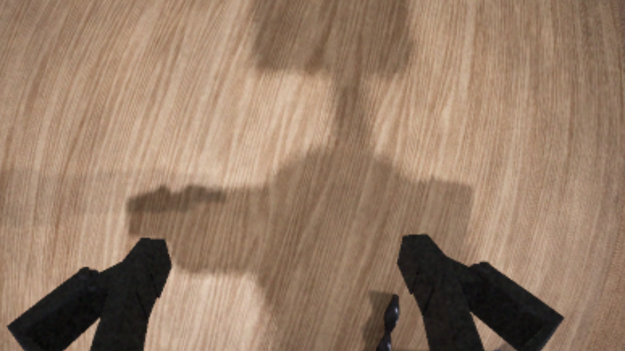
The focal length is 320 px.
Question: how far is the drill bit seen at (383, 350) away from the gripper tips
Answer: 0.102 metres

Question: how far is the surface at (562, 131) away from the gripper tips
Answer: 0.228 metres

